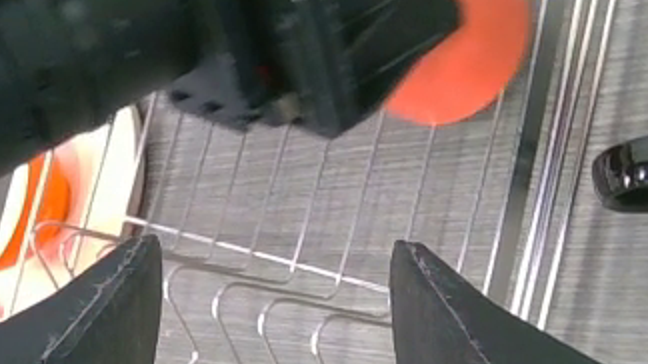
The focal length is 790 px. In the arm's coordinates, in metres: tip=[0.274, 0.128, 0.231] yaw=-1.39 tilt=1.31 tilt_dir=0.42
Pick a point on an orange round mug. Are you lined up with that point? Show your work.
Orange round mug: pixel (465, 73)
Going straight down, the gripper lands at: (643, 354)
Offset right in the image ≈ -0.031 m
Offset up in the image ≈ 0.103 m
Image right, in the arm's axes = (cos(yaw), sin(yaw)) = (cos(-1.39), sin(-1.39)) = (0.180, -0.984)
Image up, in the arm's axes = (-sin(yaw), cos(yaw)) = (0.984, 0.180)
Move = offset right * image right + offset up * image up = -0.031 * (0.180, -0.984) + 0.103 * (0.984, 0.180) = (0.096, 0.049) m
Goal = tip + move = (0.274, 0.128) + (0.096, 0.049) = (0.370, 0.177) m
Length of the move = sqrt(0.096^2 + 0.049^2) = 0.108 m
Lined up (within 0.02 m)? 0.108 >= 0.02, so no
